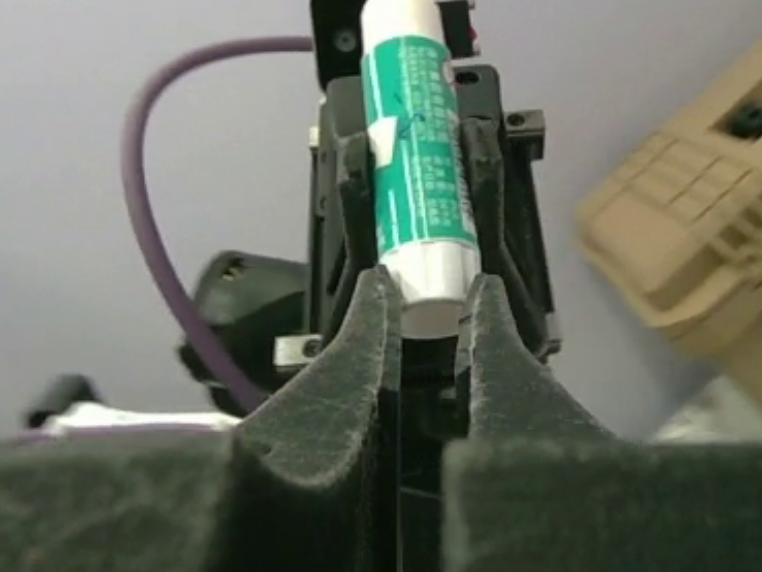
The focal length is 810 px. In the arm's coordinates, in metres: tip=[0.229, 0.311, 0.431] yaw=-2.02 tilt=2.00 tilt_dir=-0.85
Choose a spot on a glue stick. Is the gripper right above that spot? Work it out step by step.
Glue stick: pixel (422, 203)
Where the gripper would land: (449, 295)
Gap right in the image: about 0.005 m, ignoring height (the point only appears left of the landing spot because of the viewpoint)
Gap up in the image: about 0.007 m
Image right, in the arm's axes = (cos(yaw), sin(yaw)) = (cos(-2.02), sin(-2.02)) = (-0.434, -0.901)
Image up, in the arm's axes = (-sin(yaw), cos(yaw)) = (0.901, -0.434)
Move = gap right * image right + gap up * image up = 0.005 * (-0.434, -0.901) + 0.007 * (0.901, -0.434) = (0.004, -0.008) m
Goal = tip + move = (0.229, 0.311) + (0.004, -0.008) = (0.233, 0.303) m
Length of the move = sqrt(0.004^2 + (-0.008)^2) = 0.009 m
Lined up (within 0.02 m)? 0.009 < 0.02, so yes
